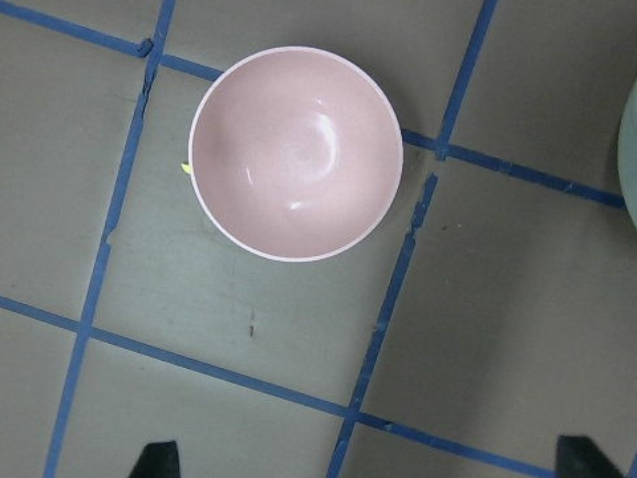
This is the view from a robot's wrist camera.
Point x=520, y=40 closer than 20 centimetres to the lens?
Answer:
No
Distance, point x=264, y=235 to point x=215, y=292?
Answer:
9.1 centimetres
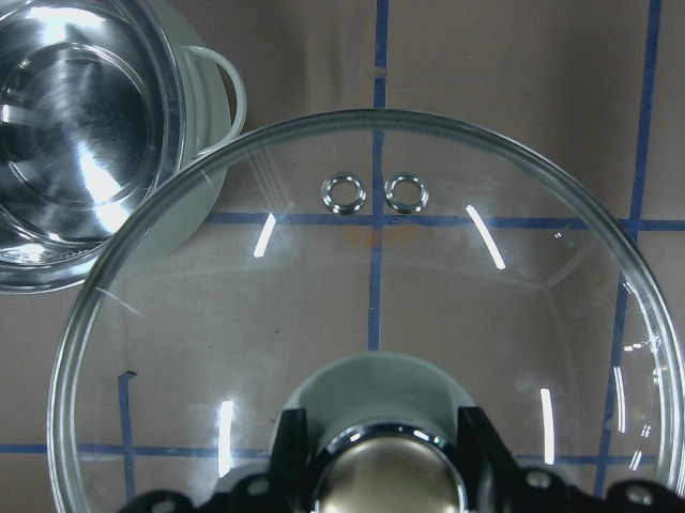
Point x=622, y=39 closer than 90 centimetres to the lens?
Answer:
Yes
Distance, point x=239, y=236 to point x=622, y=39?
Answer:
38.0 centimetres
